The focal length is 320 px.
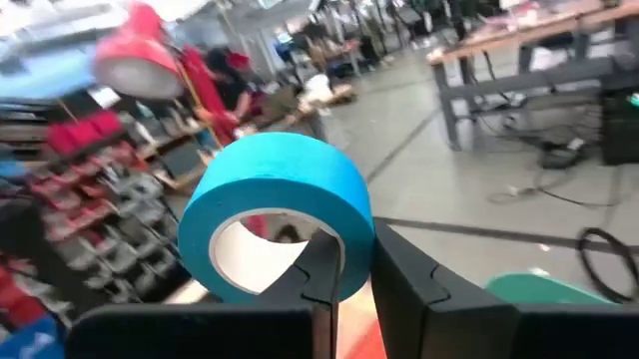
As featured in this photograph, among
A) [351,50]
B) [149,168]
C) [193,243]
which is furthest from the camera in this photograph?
[351,50]

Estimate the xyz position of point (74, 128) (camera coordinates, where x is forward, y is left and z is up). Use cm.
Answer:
(183.2, 141.7, 30.7)

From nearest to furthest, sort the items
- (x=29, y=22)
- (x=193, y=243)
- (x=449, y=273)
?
(x=449, y=273) → (x=193, y=243) → (x=29, y=22)

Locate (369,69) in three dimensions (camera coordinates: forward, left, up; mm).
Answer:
(6196, -950, 2166)

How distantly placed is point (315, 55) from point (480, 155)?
368.0 centimetres

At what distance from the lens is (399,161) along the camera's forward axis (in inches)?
126.41

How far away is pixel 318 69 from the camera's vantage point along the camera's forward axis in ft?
18.268

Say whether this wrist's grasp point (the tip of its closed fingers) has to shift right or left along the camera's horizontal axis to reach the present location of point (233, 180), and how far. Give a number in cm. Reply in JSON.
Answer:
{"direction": "left", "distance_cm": 3.4}

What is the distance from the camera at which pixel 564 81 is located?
222.9 centimetres

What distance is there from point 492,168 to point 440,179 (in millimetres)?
395

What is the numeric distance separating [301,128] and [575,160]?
7.585ft

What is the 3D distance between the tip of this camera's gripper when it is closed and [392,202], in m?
2.598

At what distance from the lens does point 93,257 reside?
1917 millimetres

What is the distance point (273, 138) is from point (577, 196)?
93.84 inches

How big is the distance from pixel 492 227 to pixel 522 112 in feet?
4.710

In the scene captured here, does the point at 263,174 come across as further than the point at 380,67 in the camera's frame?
No

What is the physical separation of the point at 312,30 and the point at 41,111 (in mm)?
5717

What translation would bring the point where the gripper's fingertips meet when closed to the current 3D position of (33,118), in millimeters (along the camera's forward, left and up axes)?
(171, 263, 74)

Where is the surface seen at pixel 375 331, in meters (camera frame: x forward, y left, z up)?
(0.539, -0.093, -0.253)

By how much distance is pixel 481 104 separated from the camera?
2.906 metres

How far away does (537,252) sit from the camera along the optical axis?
1.669m

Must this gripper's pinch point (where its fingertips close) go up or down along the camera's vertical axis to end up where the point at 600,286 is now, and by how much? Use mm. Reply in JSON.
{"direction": "down", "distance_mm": 438}

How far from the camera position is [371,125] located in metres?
4.418

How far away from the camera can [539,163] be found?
2.341 meters

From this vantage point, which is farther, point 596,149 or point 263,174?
point 596,149

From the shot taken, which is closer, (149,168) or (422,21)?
(149,168)

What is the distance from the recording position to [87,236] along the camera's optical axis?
6.283 ft
